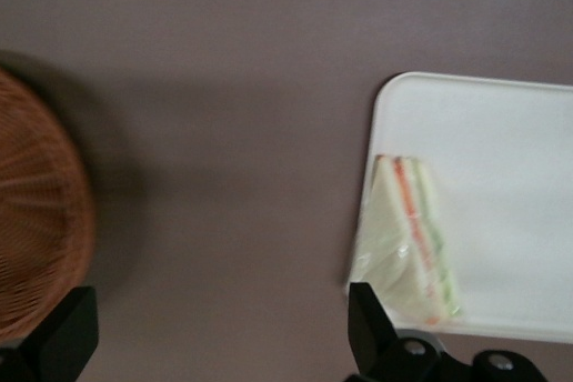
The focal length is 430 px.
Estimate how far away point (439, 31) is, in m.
0.39
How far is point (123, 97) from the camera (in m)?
0.41
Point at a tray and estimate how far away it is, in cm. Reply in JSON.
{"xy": [524, 194], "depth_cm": 42.4}
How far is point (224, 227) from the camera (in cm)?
44.0
